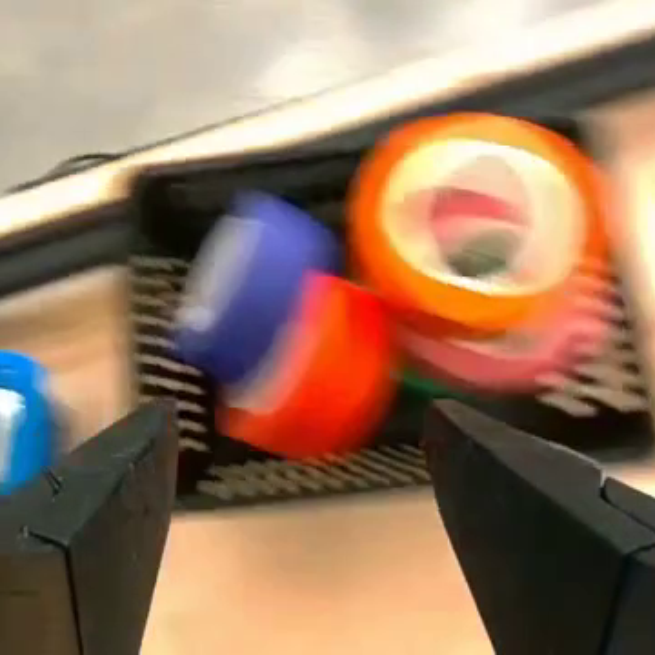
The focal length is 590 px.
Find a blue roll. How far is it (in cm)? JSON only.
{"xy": [270, 244], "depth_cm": 17.7}
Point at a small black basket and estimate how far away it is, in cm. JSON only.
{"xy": [590, 412], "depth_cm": 17.8}
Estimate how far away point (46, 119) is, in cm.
123.8
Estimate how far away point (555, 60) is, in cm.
23.4
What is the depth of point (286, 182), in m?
0.21
